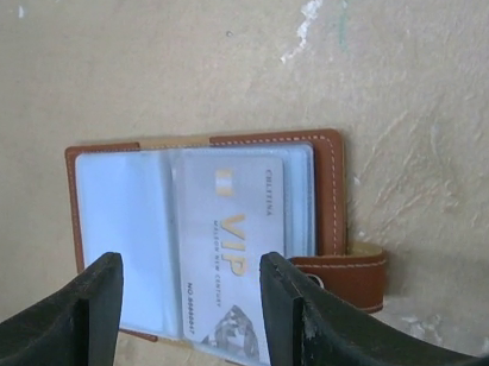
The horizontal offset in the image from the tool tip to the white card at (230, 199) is 16mm right.
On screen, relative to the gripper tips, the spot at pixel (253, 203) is higher.
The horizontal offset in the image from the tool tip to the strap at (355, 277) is 55mm right.
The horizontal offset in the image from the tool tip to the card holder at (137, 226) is 27mm left.
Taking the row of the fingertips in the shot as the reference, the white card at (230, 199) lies above it.
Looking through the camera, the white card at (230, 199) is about 193mm away.
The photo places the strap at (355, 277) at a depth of 156mm.
